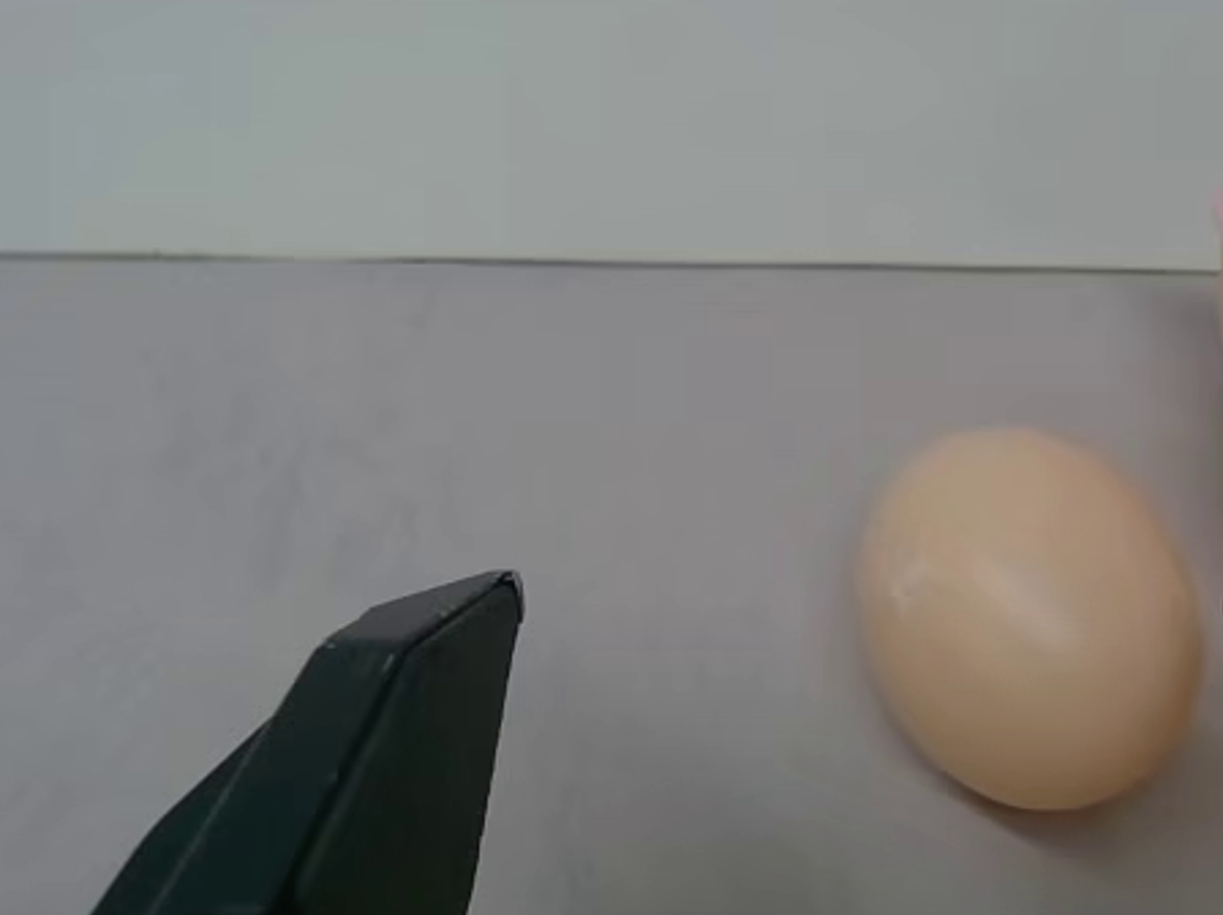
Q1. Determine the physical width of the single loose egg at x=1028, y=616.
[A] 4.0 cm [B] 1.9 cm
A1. [A] 4.0 cm

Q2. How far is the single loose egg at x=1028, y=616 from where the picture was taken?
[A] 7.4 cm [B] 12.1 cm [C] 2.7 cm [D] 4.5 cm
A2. [B] 12.1 cm

